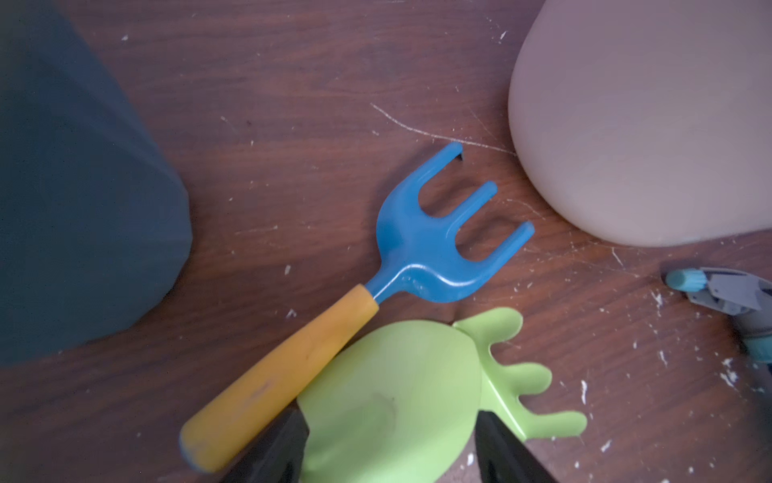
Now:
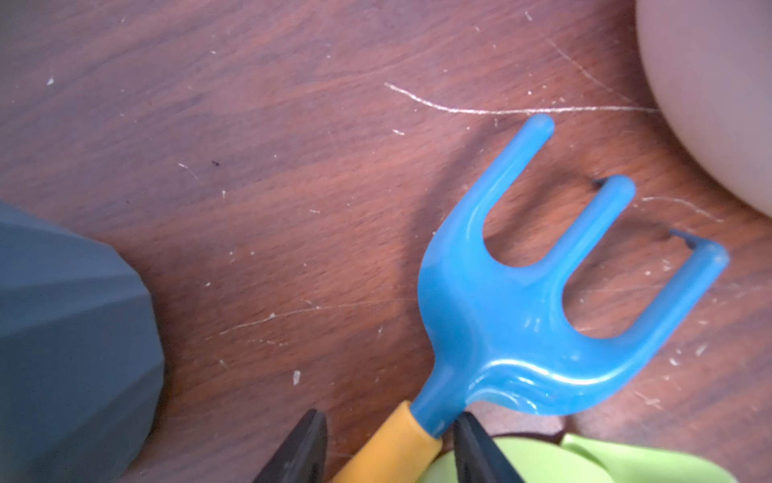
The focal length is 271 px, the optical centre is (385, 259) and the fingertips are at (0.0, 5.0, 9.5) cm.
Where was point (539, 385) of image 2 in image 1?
[435, 282]
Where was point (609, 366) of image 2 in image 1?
[473, 275]
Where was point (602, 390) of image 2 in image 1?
[467, 288]
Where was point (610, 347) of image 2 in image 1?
[475, 265]
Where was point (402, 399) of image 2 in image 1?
[358, 283]
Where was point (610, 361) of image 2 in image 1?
[474, 273]
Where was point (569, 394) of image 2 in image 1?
[451, 289]
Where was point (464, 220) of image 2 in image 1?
[408, 187]
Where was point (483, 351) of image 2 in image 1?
[409, 258]
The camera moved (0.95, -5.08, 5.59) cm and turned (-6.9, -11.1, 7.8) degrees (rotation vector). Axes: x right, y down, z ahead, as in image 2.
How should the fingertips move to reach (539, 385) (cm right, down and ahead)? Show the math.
Match in image 1: (435, 282)
Lens distortion: small
Corrected for the turn = (435, 282) rotated by (6.9, 11.1, -7.8) degrees = (492, 239)
Disparity in y = 239 − 385 = -146 px
Pixels from centre = 239 − 259 = -20 px
Depth = (focal length × move down − pixels from centre × move ahead) ÷ disparity = (271 × (-5.08) − (-20) × 5.59) ÷ (-146) = (-1376.68 − (-111.8)) ÷ (-146) = -1264.88 ÷ (-146) = 8.7 cm
Right of the camera ≈ 4.9 cm
Down from the camera ≈ 3.8 cm
Offset = (right, down, depth) − fingertips = (4.9, 3.8, 8.7) − (0.0, 5.0, 9.5) = (4.9, -1.2, -0.8) cm
Is that point where the fingertips would close? maybe
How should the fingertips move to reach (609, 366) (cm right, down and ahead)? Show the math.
Match in image 1: (473, 275)
Lens distortion: small
Corrected for the turn = (473, 275) rotated by (6.9, 11.1, -7.8) degrees = (535, 225)
Disparity in y = 225 − 366 = -141 px
Pixels from centre = 225 − 259 = -34 px
Depth = (focal length × move down − pixels from centre × move ahead) ÷ disparity = (271 × (-5.08) − (-34) × 5.59) ÷ (-141) = (-1376.68 − (-190.06)) ÷ (-141) = -1186.62 ÷ (-141) = 8.4 cm
Right of the camera ≈ 7.0 cm
Down from the camera ≈ 3.1 cm
Offset = (right, down, depth) − fingertips = (7.0, 3.1, 8.4) − (0.0, 5.0, 9.5) = (7.0, -1.9, -1.1) cm
Is that point where the fingertips would close? no
